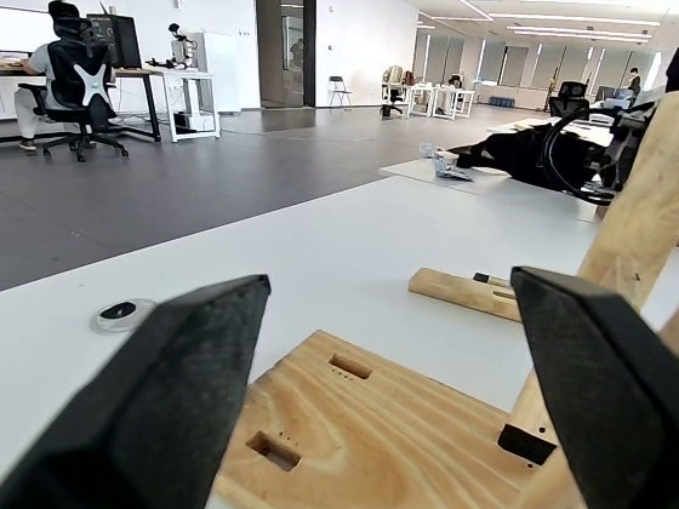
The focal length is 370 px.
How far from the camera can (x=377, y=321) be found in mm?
354

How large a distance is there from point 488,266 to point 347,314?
0.764 ft

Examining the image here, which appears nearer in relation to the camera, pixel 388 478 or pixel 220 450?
pixel 220 450

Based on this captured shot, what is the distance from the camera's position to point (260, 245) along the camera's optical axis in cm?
48.9

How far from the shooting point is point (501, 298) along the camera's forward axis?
371 mm

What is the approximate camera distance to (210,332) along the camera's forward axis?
0.07m

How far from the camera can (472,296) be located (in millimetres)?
380

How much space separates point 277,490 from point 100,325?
242 millimetres

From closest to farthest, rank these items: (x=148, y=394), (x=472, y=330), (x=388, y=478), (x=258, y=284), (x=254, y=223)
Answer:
(x=148, y=394) → (x=258, y=284) → (x=388, y=478) → (x=472, y=330) → (x=254, y=223)

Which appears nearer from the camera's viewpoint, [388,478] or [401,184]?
[388,478]

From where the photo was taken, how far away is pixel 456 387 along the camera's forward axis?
0.28 metres

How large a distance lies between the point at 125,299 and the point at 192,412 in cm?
35.5

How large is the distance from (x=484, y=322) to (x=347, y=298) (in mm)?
144

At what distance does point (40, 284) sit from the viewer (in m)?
0.39

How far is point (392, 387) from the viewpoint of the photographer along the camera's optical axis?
0.24 m

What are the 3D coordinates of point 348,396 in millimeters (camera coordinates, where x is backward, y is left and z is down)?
(-233, -6, 92)

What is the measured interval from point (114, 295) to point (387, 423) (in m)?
0.30

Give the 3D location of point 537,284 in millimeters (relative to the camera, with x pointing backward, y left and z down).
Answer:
(-79, -45, 7)

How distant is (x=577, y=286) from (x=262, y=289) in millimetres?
74

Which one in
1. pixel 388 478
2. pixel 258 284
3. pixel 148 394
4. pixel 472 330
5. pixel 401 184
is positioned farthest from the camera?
pixel 401 184

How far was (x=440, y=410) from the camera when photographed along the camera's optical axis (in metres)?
0.23

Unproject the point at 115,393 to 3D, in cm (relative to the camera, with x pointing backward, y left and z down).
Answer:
(-5.4, 3.1, 2.0)

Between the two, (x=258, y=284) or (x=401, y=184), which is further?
(x=401, y=184)
